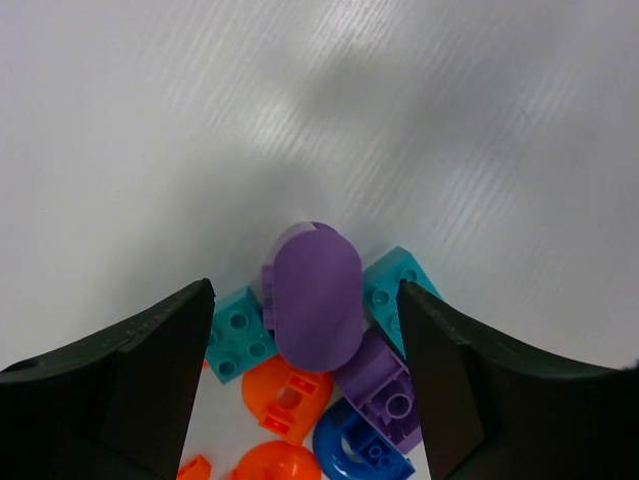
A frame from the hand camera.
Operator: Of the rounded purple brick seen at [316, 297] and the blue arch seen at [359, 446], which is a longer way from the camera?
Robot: blue arch
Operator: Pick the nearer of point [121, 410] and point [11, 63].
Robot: point [121, 410]
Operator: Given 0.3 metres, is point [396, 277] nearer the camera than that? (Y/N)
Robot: Y.
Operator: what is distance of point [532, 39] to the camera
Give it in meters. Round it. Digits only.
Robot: 0.20
